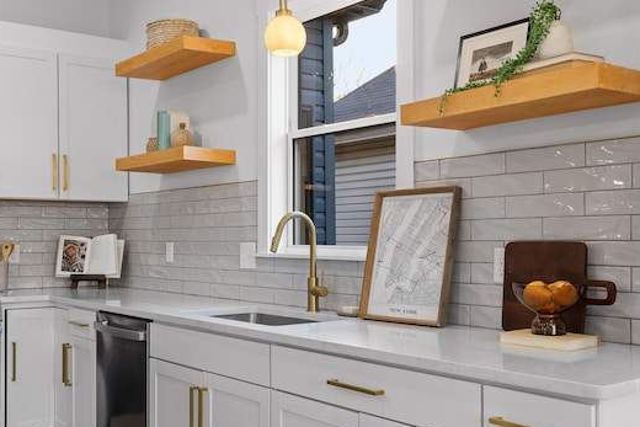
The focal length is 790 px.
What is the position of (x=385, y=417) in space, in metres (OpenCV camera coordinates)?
(0.18, 0.55, 2.12)

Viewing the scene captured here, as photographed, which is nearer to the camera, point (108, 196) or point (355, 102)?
point (355, 102)

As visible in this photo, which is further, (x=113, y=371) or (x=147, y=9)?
(x=147, y=9)

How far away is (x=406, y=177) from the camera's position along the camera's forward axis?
293cm

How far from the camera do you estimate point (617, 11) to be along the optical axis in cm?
230

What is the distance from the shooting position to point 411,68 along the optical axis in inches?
115

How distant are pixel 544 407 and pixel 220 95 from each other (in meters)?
2.71

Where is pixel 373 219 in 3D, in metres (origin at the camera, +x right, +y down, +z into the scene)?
(0.20, 0.02, 2.97)

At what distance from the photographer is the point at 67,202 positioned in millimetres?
4921

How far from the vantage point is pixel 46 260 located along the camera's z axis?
4.84 meters

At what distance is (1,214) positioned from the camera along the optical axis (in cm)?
468

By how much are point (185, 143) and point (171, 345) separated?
124 centimetres

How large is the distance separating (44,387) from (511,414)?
307cm

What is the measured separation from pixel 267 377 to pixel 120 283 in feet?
8.24

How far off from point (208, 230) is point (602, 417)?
8.98 ft

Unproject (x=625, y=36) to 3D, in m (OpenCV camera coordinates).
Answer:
(0.87, -0.50, 2.28)

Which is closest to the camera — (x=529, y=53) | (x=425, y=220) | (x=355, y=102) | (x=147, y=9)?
(x=529, y=53)

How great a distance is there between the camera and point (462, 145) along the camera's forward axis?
2740 millimetres

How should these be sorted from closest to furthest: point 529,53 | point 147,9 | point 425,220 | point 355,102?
point 529,53, point 425,220, point 355,102, point 147,9

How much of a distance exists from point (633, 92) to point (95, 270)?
3484 millimetres

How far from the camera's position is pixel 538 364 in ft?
6.11

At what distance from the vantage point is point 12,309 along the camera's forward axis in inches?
160

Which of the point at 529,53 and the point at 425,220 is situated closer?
the point at 529,53
